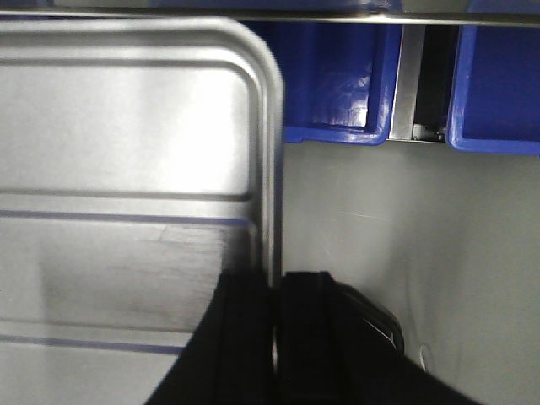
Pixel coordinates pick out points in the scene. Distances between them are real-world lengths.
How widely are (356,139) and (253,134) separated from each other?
0.562 m

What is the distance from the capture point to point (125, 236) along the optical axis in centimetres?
11.7

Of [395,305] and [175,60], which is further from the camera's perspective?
[395,305]

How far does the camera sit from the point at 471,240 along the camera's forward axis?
92.9 cm

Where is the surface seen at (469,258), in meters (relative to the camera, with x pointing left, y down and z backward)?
(-0.446, 0.155, -0.937)

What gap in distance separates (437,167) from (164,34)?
90.4 cm

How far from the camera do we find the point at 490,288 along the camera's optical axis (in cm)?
93.1

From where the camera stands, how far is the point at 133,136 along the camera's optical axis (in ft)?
0.353

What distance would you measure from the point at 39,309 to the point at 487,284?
3.229ft

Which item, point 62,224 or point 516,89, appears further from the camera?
point 516,89

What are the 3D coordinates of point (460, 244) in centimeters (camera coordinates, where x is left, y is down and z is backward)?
(-42.6, 12.3, -93.8)

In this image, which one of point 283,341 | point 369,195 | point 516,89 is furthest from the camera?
point 369,195

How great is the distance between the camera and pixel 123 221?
117 millimetres

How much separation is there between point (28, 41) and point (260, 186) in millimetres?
77

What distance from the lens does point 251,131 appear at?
112 mm

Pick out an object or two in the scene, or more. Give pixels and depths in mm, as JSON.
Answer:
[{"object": "tray", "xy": [127, 169], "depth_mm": 110}]

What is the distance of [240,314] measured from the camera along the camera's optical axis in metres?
0.096

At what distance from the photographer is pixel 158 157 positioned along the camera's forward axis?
0.108 m
